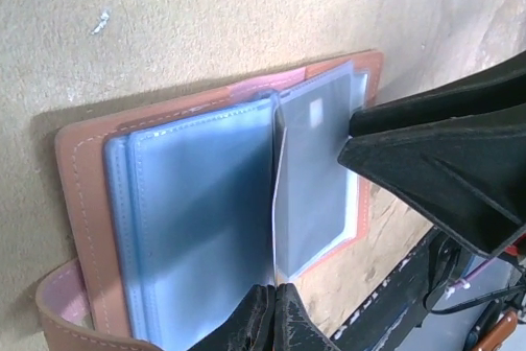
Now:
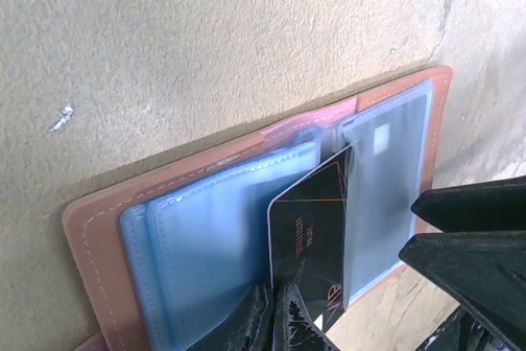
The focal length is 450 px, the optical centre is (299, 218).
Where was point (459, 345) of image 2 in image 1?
[429, 269]
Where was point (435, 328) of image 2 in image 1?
[407, 252]
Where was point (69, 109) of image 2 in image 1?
[105, 15]
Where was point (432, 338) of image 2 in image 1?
[405, 261]
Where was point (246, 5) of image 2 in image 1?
out of view
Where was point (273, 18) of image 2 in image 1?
out of view
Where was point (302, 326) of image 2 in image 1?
on the gripper
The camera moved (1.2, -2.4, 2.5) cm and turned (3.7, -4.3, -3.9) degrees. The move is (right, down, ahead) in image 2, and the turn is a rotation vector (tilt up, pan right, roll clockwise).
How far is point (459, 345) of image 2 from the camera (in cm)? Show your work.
Match in image 1: (429, 269)
Lens distortion: small
Without the rotation = (429, 269) rotated by (-3.7, 4.3, 3.9) degrees = (463, 311)
Parallax in y = 311 - 345 = -34 px
Pixels from centre = 311 - 218 = 93 px
Depth = (focal length × move down - pixels from centre × move ahead) / parallax = (450 × (-2.4) - 93 × 2.5) / (-34) = (-1080 - 232.5) / (-34) = -1312.5 / (-34) = 38.6 cm
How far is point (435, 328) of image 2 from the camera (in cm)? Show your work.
Match in image 1: (407, 252)
Lens distortion: small
Without the rotation = (407, 252) rotated by (-3.7, 4.3, 3.9) degrees = (441, 291)
Parallax in y = 291 - 328 = -37 px
Pixels from centre = 291 - 218 = 73 px
Depth = (focal length × move down - pixels from centre × move ahead) / parallax = (450 × (-2.4) - 73 × 2.5) / (-37) = (-1080 - 182.5) / (-37) = -1262.5 / (-37) = 34.1 cm
